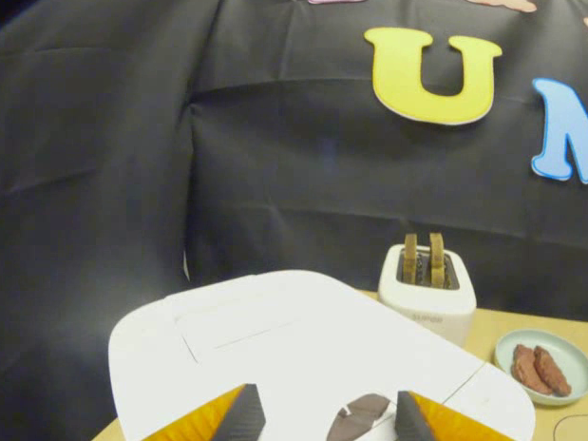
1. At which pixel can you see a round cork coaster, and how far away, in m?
round cork coaster not visible
2. what depth is the white toaster at
Measure in m. A rough figure will do. Leave out the unit.
0.38
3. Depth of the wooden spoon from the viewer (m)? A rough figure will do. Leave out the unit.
can't see any wooden spoon
